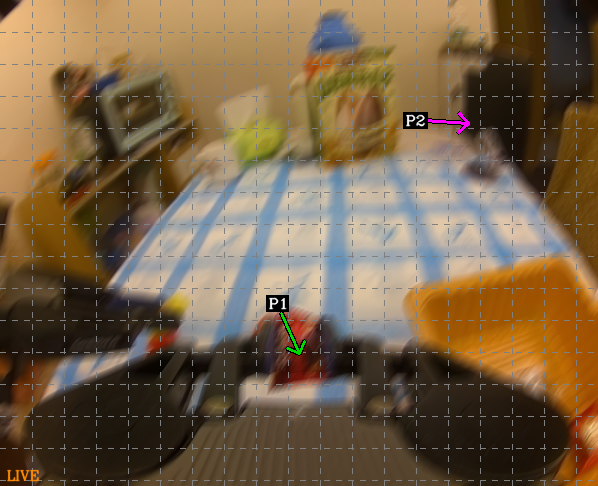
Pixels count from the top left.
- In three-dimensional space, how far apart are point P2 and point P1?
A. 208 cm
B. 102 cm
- B.
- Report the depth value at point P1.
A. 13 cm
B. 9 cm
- A.
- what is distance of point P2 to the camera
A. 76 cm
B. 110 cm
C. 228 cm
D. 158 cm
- A.
